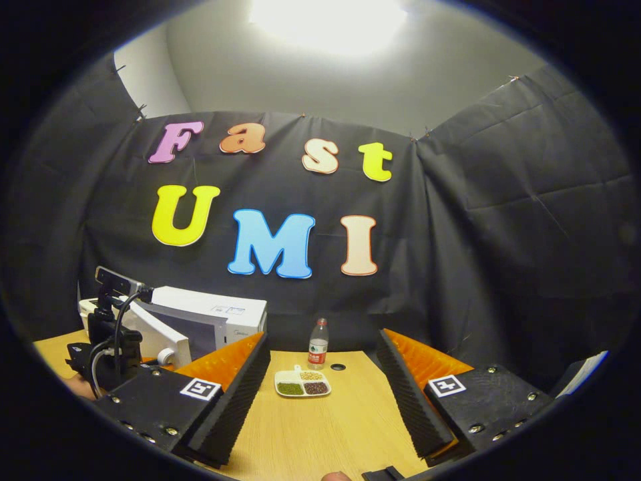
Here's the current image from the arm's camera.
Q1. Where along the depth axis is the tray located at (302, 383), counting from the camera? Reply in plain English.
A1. The depth of the tray located at (302, 383) is 48.5 cm.

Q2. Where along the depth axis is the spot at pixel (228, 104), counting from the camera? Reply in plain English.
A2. The depth of the spot at pixel (228, 104) is 181.0 cm.

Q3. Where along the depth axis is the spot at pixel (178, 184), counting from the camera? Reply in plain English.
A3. The depth of the spot at pixel (178, 184) is 80.5 cm.

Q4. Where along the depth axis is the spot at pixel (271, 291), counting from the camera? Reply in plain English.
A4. The depth of the spot at pixel (271, 291) is 83.0 cm.

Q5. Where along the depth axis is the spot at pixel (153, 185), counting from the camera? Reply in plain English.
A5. The depth of the spot at pixel (153, 185) is 76.7 cm.

